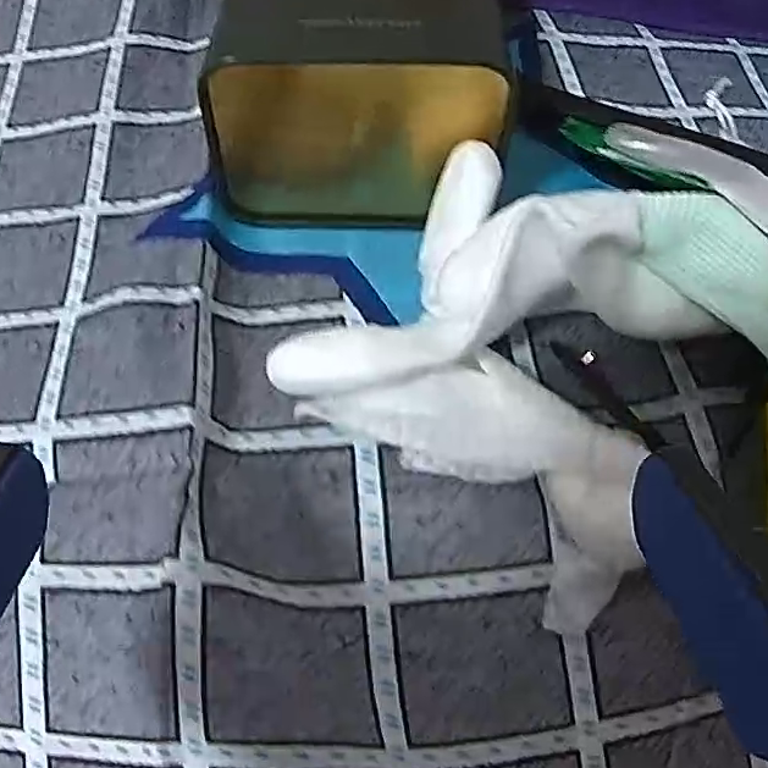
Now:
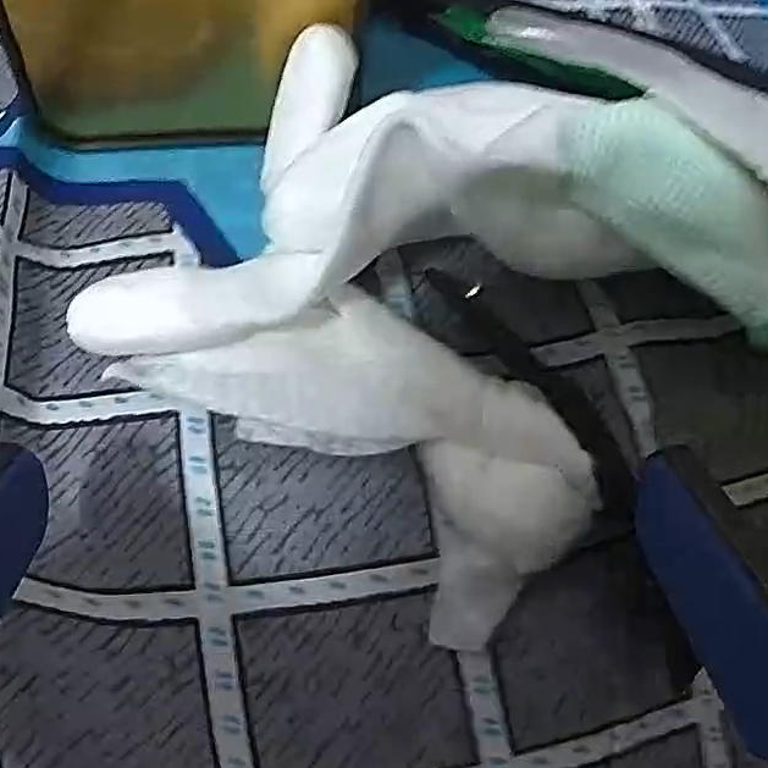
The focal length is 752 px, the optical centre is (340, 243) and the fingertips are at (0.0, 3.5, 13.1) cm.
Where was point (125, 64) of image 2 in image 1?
[298, 155]
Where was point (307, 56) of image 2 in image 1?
[463, 168]
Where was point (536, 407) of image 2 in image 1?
[636, 448]
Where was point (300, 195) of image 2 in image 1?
[458, 278]
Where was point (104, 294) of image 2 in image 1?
[301, 349]
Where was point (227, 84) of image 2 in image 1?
[385, 178]
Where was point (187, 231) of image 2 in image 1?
[354, 299]
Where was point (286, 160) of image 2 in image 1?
[445, 250]
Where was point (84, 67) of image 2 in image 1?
[266, 156]
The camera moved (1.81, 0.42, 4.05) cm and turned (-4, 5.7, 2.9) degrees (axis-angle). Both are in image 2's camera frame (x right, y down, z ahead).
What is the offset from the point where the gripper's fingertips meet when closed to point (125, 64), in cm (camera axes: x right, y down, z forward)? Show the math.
Match in image 1: (298, 155)
Lens distortion: too large to triangulate
Estimated depth ≈ 16.1 cm
Right of the camera ≈ -4.9 cm
Down from the camera ≈ -4.0 cm
From the fingertips = (right, down, depth) - fingertips = (-4.9, -4.0, 16.1) - (0.0, 3.5, 13.1) = (-4.9, -7.5, 3.0) cm
Is that point where the fingertips would close? no
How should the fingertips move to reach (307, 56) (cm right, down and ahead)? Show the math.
Match in image 1: (463, 168)
Lens distortion: small
Corrected for the turn = (463, 168) rotated by (4, -5.7, -2.9) degrees = (383, 111)
Disparity in x = 383 - 307 = 76 px
Pixels from centre = 383 - 340 = 43 px
Depth = (focal length · move right - pixels from centre · move ahead) / disparity = (752 · 1.81 - 43 · 4.05) / 76 = (1361.12 - 174.15) / 76 = 1186.97 / 76 = 15.6 cm
Right of the camera = (x - centre x) · depth / focal length = (307 - 340) · 15.6 / 752 = -0.7 cm
Down from the camera = (y - centre y) · depth / focal length = (56 - 243) · 15.6 / 752 = -3.9 cm
From the fingertips = (right, down, depth) - fingertips = (-0.7, -3.9, 15.6) - (0.0, 3.5, 13.1) = (-0.7, -7.4, 2.5) cm
Is that point where the fingertips would close? no
